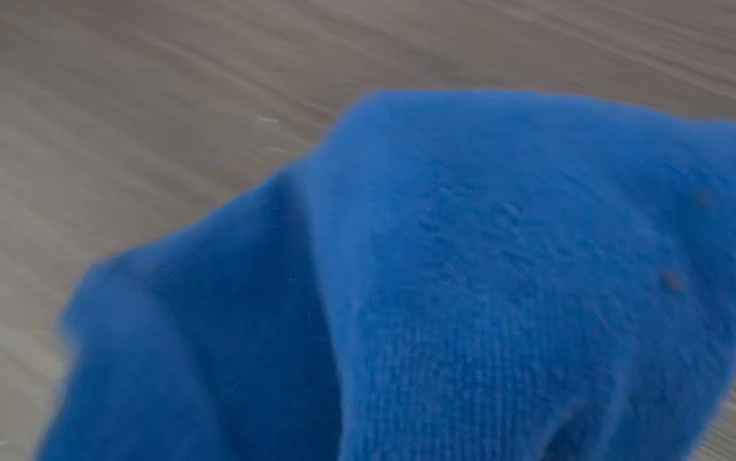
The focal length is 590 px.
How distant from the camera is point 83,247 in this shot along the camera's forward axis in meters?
0.285

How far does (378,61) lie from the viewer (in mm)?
238

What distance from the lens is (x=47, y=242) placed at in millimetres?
292

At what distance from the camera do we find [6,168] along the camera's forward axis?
0.306 meters

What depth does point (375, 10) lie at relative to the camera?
0.240m

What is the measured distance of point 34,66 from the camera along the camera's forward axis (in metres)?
0.305

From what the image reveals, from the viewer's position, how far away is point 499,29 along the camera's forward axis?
0.722 ft

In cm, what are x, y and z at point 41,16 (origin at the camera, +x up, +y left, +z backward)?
(9.9, 15.6, -30.6)

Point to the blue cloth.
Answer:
(453, 331)

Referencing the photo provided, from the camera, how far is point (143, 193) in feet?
0.904

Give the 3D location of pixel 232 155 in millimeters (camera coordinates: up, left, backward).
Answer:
(31, 56, -260)
